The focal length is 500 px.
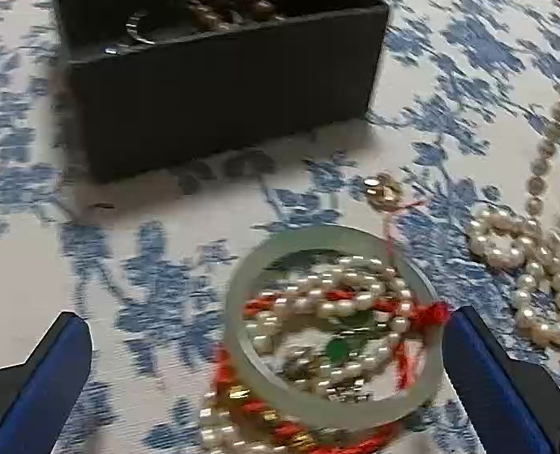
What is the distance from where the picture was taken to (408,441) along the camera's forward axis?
0.134 metres

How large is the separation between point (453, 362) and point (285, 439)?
0.156ft

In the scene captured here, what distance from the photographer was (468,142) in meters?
0.221

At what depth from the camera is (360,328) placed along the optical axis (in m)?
0.149

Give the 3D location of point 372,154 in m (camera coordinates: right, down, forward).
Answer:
(0.040, -0.030, 0.209)

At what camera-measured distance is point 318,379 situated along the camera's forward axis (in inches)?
5.44

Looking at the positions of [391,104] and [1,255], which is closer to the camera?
[1,255]

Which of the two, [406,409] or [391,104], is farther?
[391,104]

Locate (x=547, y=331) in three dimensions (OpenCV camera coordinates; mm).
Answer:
(94, 39, 156)

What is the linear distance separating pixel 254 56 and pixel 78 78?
63 mm

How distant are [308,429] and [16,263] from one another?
114 millimetres

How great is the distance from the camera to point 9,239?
16.6cm

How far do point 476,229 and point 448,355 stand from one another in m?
0.080

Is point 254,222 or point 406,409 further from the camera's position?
point 254,222

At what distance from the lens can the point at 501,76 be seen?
0.263 metres

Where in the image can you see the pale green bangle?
(327, 328)

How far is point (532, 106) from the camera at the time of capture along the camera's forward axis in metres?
0.247

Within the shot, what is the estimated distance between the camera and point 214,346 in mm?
149
